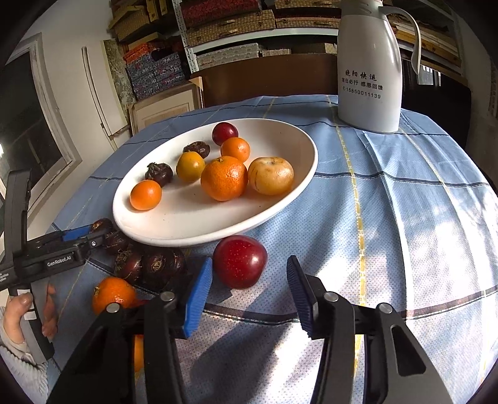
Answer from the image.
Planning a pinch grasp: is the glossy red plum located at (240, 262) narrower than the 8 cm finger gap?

yes

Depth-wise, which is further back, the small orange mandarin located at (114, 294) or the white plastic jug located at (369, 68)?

the white plastic jug

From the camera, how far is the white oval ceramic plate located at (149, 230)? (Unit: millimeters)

173 mm

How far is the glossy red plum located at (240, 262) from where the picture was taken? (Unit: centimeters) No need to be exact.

12 cm

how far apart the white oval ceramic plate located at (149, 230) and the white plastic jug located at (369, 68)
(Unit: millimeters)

396 mm

